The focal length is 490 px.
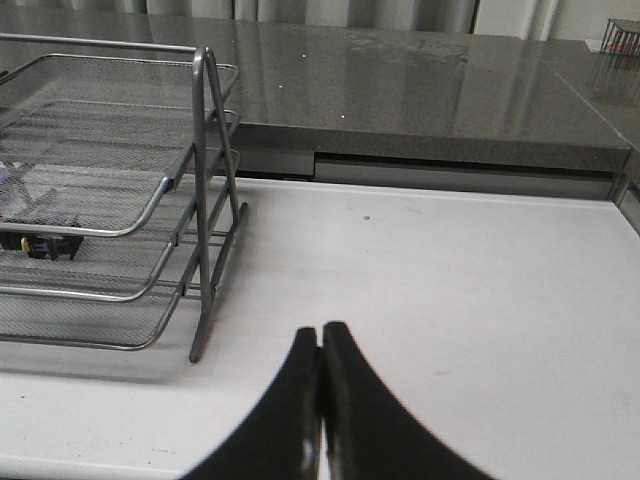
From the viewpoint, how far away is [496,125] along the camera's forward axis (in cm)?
75.0

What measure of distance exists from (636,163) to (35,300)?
0.782 meters

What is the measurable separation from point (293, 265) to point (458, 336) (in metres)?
0.211

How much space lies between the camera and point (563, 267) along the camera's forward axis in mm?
632

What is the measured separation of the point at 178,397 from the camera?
455 millimetres

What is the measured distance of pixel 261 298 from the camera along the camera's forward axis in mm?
563

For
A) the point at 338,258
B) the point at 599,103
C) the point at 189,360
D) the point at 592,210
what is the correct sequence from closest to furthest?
the point at 189,360
the point at 338,258
the point at 592,210
the point at 599,103

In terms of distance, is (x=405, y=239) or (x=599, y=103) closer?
(x=405, y=239)

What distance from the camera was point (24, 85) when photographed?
0.601m

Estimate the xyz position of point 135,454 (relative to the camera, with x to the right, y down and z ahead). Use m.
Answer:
(-0.150, 0.186, 0.410)

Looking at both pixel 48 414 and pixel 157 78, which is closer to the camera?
pixel 48 414

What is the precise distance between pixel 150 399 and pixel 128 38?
2.630 feet

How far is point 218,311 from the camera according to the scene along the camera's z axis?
0.544 m

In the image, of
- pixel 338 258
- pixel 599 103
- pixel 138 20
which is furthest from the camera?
pixel 138 20

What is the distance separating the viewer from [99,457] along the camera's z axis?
406 mm

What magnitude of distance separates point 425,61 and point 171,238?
760 mm

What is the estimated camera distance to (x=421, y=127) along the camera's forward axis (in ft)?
2.417

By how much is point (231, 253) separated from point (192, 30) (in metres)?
0.679

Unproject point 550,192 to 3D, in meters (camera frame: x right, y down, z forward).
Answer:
(0.359, -0.055, 0.761)

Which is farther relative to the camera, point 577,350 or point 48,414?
point 577,350

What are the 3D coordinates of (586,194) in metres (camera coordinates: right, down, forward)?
(0.411, -0.052, 0.758)

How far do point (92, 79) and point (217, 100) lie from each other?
23.5 cm

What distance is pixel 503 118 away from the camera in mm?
773
